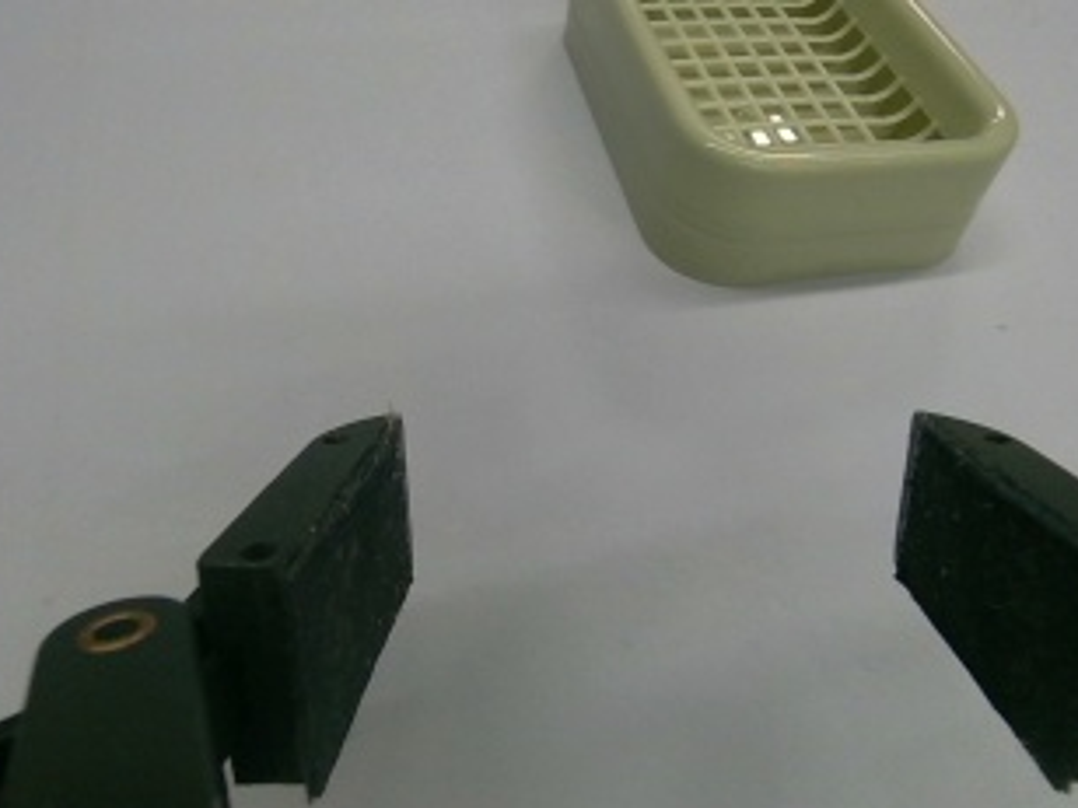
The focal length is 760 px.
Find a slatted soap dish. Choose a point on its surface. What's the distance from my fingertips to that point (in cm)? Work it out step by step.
Where the fingertips would meet: at (642, 470), depth: about 11.4 cm
Slatted soap dish: at (806, 127), depth: about 19.1 cm
Ahead = object depth - fingertip depth = 19.1 - 11.4 = 7.7 cm
Right of the fingertips: about 4.8 cm
Down from the fingertips: about -8.1 cm
Total distance = sqrt(ahead^2 + right^2 + down^2) = sqrt(7.7^2 + 4.8^2 + (-8.1)^2) = 12.2 cm
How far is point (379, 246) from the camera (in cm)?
17.4
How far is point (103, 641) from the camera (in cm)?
6.1
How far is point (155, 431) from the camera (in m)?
0.141
